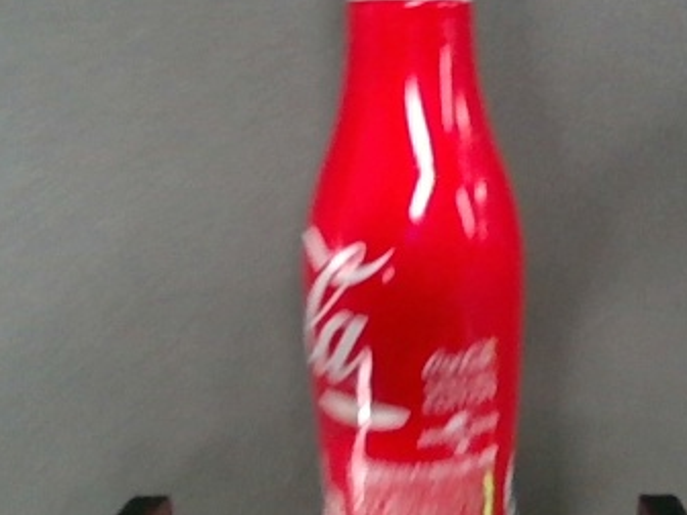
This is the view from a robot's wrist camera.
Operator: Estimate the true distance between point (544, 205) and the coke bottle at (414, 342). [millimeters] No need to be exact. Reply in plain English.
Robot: I get 67 mm.
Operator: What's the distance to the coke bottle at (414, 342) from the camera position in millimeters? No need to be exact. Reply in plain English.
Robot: The depth is 153 mm.
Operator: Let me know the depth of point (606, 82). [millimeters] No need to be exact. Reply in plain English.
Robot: I'd estimate 190 mm.
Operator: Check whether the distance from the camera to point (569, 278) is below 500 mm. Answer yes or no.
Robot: yes
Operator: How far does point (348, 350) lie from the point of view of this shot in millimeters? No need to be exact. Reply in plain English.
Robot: It's about 157 mm away.
